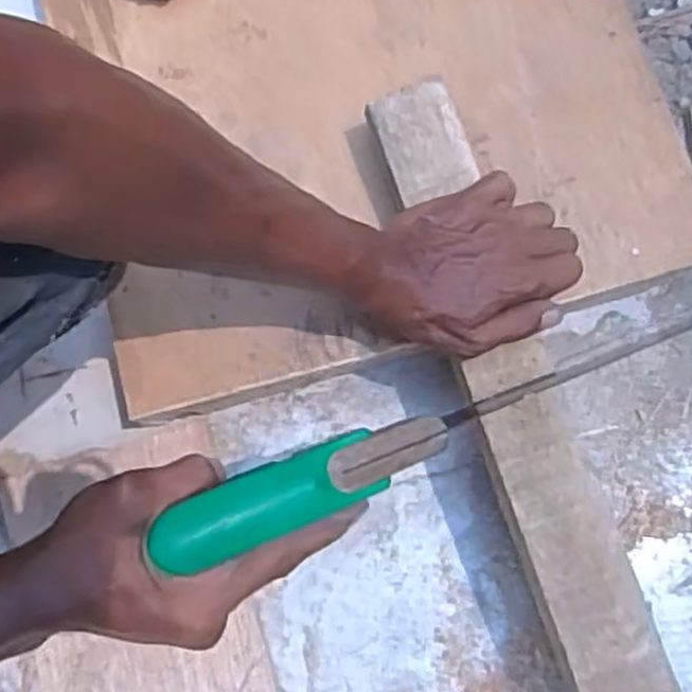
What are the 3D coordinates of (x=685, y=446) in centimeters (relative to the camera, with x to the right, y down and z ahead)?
(24.1, 7.0, 60.0)

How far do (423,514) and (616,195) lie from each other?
0.255 meters

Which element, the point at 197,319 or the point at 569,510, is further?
the point at 197,319

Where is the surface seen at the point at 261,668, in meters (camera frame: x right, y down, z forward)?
(-0.057, 0.213, 0.566)

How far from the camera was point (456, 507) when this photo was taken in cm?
59.1

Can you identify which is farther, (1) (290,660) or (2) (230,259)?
(1) (290,660)

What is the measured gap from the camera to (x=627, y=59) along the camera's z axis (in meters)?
0.583

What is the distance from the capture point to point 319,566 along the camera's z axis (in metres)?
0.583

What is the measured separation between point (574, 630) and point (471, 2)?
1.398ft

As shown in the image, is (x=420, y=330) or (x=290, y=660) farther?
(x=290, y=660)

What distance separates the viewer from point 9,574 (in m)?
0.362

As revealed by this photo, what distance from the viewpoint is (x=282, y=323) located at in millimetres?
547

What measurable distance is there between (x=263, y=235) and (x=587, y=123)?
0.300 meters

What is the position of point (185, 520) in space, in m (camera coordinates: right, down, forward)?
(-0.069, 0.074, 0.362)

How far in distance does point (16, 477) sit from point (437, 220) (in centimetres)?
34.3

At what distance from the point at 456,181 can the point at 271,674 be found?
346 mm

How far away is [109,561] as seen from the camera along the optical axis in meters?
0.357

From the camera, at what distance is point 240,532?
365 millimetres

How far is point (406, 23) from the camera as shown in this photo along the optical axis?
0.588 metres

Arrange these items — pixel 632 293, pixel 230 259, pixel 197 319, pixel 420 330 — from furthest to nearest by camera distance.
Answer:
pixel 632 293 → pixel 197 319 → pixel 420 330 → pixel 230 259

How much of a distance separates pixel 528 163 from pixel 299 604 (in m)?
0.340

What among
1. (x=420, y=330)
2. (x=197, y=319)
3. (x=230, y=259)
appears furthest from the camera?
(x=197, y=319)

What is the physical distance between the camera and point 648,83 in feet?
1.900
